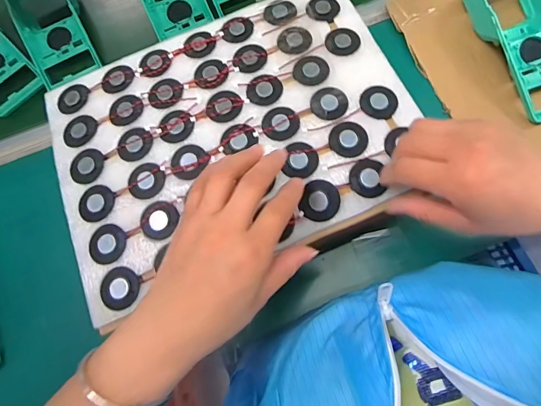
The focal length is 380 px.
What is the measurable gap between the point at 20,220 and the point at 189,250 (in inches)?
16.63

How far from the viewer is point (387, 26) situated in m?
0.469

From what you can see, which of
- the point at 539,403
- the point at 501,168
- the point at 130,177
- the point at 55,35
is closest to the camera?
the point at 539,403

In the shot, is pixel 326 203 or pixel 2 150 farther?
pixel 2 150

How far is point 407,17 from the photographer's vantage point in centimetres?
46.3

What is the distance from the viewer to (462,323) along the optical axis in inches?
9.61

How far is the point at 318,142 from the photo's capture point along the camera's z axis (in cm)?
32.9

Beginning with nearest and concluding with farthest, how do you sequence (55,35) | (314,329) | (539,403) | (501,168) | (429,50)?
(539,403), (501,168), (314,329), (429,50), (55,35)

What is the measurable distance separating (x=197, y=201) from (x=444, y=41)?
15.56 inches

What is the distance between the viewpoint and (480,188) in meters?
0.234

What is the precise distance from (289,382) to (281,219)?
0.351ft

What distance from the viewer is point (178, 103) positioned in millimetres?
356

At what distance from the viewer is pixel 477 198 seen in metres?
0.235

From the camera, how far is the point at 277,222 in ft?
0.807

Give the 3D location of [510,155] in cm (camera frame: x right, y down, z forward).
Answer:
(15.6, -3.2, 23.6)

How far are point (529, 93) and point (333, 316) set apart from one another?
0.341 m

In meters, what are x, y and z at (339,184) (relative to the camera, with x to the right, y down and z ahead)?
(0.060, -0.018, 0.320)

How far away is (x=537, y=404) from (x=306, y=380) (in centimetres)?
12.8

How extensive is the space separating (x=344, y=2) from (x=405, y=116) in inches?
5.58

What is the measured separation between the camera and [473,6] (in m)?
0.420

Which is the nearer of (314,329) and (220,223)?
(220,223)

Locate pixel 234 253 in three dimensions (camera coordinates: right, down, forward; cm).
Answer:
(-2.1, 2.9, 23.1)

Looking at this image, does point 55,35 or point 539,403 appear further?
point 55,35
